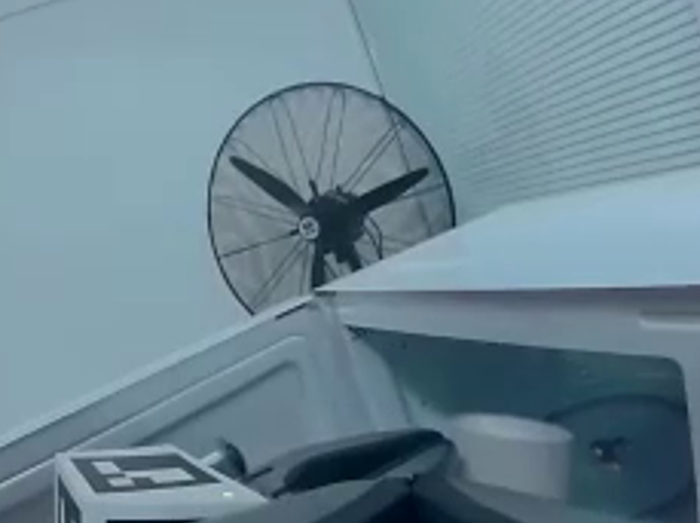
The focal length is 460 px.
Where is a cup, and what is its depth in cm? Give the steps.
Location: (515, 460)
Edge pixels: (450, 440), (570, 464)
Size in the image = sqrt((570 - 450)**2 + (464 - 440)**2) = 122 px
Physical size ~ 7.0 cm
Depth = focal length * physical size / size in the image = 460 * 7.0 / 122 = 26.4 cm
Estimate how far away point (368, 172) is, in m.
1.264
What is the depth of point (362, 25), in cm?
149.3
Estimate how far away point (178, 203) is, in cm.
144.4
